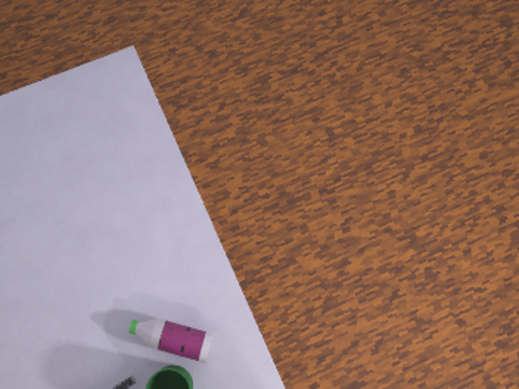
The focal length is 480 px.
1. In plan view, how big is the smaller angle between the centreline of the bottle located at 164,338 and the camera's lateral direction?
Around 14 degrees.
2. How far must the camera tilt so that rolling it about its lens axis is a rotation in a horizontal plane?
Around 17 degrees.
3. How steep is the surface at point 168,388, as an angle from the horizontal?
Around 0 degrees.
